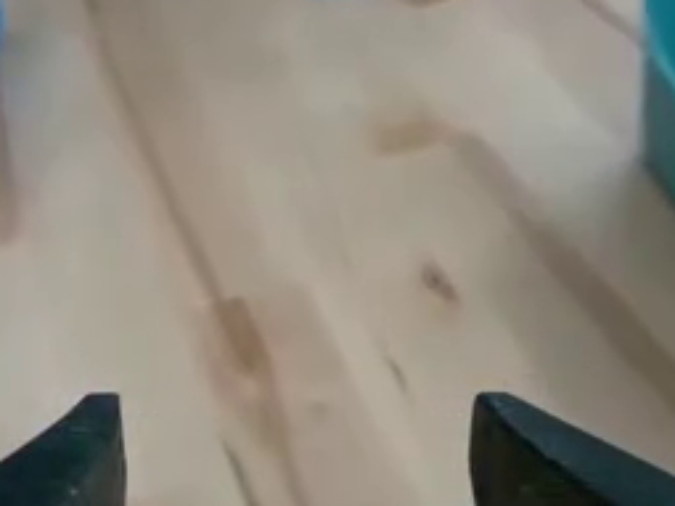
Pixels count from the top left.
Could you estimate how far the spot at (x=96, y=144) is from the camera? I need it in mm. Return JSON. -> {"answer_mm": 357}
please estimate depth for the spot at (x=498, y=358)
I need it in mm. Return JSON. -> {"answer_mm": 266}
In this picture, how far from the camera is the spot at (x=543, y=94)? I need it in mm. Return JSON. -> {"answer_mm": 363}
